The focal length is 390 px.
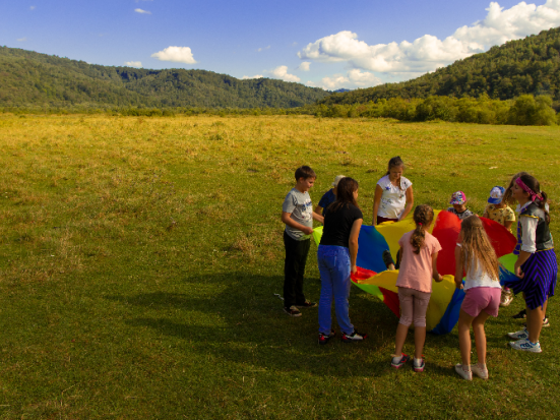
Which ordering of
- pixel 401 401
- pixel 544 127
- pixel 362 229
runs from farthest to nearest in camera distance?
1. pixel 544 127
2. pixel 362 229
3. pixel 401 401

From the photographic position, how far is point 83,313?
5.91m

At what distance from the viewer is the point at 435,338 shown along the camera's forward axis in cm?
535

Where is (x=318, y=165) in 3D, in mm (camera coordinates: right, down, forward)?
(1970, -2295, 20128)

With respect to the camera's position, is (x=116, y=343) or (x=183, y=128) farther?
(x=183, y=128)

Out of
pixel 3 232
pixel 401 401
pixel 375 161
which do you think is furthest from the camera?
pixel 375 161

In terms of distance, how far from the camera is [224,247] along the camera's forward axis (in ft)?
29.5

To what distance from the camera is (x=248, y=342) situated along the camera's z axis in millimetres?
5236

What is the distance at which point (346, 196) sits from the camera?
4795mm

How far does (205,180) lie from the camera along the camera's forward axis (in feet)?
53.5

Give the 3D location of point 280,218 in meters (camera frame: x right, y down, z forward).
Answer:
(-0.01, 0.23, 11.27)

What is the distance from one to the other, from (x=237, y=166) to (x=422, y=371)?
1558 cm

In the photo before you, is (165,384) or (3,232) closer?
(165,384)

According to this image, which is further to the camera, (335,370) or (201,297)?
(201,297)

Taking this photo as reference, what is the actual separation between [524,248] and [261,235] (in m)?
6.02

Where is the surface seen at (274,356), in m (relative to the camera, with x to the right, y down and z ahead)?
(-0.07, 1.83, 4.91)

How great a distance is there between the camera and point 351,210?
4.74 metres

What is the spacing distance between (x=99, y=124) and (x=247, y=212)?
32126 millimetres

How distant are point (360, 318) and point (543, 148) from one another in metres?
28.1

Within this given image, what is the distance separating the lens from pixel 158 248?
29.0ft

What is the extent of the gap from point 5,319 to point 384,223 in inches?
235

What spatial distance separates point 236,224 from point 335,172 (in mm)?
8910

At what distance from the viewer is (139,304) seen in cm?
625
